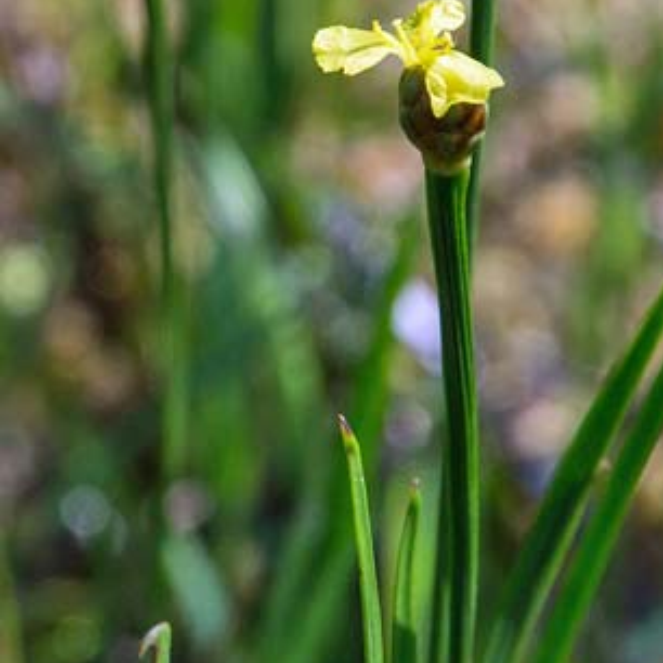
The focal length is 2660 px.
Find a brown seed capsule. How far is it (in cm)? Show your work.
Pixel: (438, 131)
Edge pixels: (401, 76), (466, 163)
Span in pixels = sqrt((466 - 401)^2 + (163 - 76)^2) = 109 px
Physical span: about 1.2 cm
Depth = focal length * physical span / span in pixels = 2660 * 1.2 / 109 = 29.3 cm
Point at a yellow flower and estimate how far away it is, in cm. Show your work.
Pixel: (412, 53)
Edge pixels: (317, 33), (501, 79)
Span in pixels = sqrt((501 - 317)^2 + (79 - 33)^2) = 190 px
Physical span: about 2.1 cm
Depth = focal length * physical span / span in pixels = 2660 * 2.1 / 190 = 29.4 cm
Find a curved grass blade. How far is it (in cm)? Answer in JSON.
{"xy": [547, 560], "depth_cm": 32.7}
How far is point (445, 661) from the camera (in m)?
0.325
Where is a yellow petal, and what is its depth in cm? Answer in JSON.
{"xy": [352, 48], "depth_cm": 29.8}
